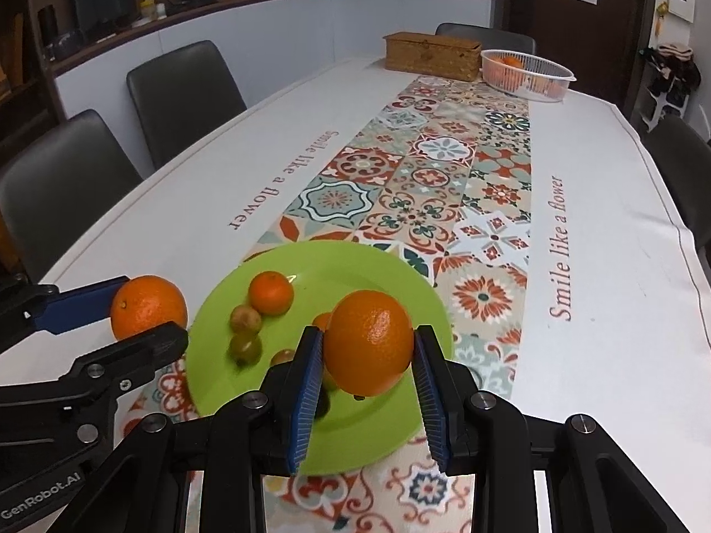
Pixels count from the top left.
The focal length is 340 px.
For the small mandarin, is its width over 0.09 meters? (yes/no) No
